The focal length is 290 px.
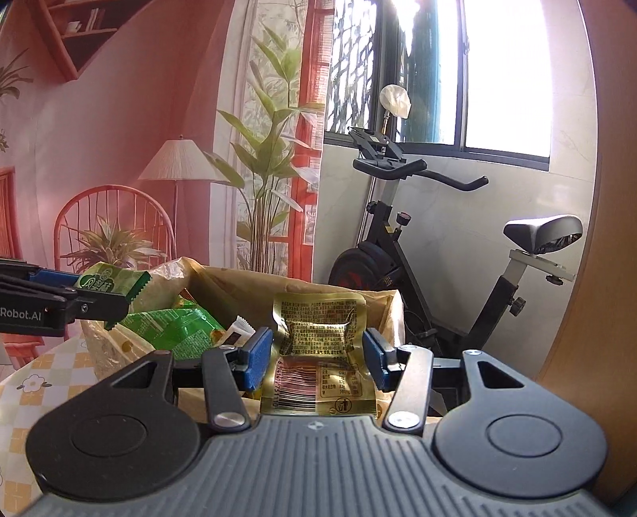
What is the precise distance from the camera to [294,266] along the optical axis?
1080 millimetres

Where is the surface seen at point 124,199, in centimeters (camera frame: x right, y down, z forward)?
(-54.2, -17.7, 70.6)

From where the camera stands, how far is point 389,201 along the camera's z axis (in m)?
1.09

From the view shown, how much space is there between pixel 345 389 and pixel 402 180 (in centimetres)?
136.1

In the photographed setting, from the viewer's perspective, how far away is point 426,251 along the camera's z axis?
1.27m

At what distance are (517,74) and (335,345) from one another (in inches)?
54.74

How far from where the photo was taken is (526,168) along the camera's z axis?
81.1cm

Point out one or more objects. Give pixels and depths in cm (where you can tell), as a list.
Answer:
- wooden panel (609,239)
- flowered checked cloth (36,389)
- green packet (107,280): 17.4 cm
- gold foil snack packet (318,357): 13.1 cm

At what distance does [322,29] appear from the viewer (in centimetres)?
83.2

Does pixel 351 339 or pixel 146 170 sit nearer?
pixel 351 339

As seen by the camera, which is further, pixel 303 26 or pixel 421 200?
pixel 421 200

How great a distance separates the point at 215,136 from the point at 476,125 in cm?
111.9

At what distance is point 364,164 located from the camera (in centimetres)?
88.1

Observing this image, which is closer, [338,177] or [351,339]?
[351,339]

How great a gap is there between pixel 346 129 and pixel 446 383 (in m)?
1.65

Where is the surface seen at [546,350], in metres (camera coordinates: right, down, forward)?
(0.800, 0.307, 0.763)

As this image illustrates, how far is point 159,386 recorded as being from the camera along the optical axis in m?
0.07

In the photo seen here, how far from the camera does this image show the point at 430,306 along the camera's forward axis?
126.4 centimetres
